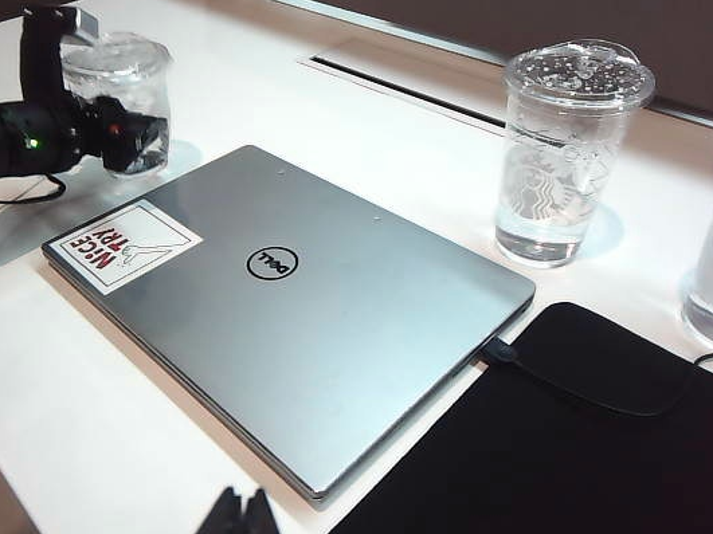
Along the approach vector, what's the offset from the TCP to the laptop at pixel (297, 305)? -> The approach-axis offset between the TCP and the laptop at pixel (297, 305) is 0.299 meters.
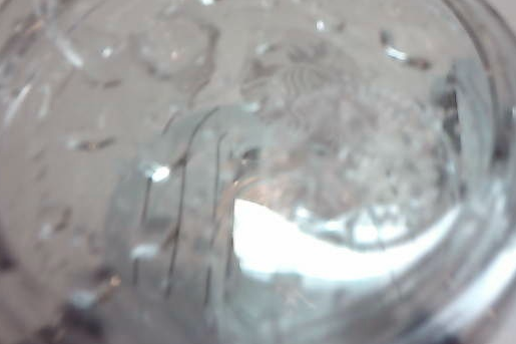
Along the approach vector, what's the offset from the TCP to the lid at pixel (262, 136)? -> The approach-axis offset between the TCP and the lid at pixel (262, 136) is 0.102 meters.
